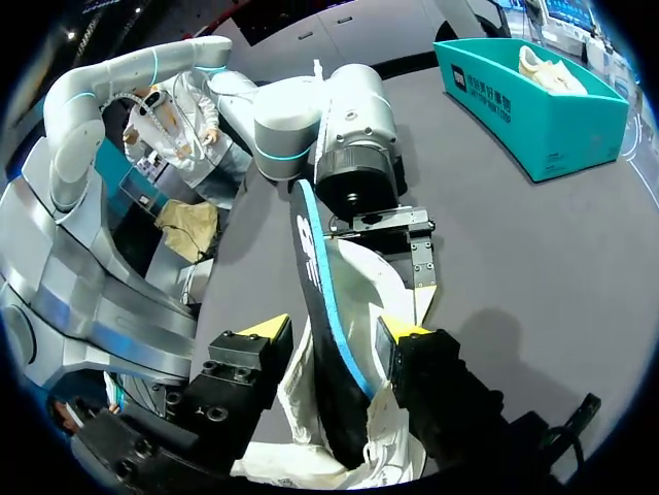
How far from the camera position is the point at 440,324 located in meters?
0.190

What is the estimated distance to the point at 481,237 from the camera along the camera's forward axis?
0.705ft

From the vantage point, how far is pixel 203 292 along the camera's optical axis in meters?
0.776

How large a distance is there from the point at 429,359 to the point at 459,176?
28.7 cm

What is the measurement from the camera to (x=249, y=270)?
0.365 metres

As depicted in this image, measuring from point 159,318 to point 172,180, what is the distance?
2.641 metres

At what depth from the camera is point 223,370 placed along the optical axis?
2.55 inches

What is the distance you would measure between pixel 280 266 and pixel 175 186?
2851mm

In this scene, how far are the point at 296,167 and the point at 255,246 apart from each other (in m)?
0.163

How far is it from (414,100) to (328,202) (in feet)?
1.477

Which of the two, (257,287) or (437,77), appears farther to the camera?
(437,77)

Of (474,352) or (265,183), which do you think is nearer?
(474,352)

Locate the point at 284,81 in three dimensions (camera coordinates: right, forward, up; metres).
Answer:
(-0.075, 0.265, 0.236)

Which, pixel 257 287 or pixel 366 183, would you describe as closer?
pixel 366 183

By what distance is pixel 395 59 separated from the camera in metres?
1.681

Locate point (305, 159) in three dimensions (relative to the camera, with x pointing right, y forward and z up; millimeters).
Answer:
(-50, 361, 136)

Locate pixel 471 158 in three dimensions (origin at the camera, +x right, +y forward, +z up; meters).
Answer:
(0.217, 0.280, 0.125)

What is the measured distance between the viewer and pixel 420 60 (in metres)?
1.641

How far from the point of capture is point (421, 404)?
0.050 m

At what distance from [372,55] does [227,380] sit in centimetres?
258.1

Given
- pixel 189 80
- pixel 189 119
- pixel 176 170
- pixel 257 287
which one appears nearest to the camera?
pixel 257 287

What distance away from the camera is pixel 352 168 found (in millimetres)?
164

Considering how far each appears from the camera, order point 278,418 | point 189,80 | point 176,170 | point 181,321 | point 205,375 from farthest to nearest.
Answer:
point 176,170, point 181,321, point 189,80, point 278,418, point 205,375
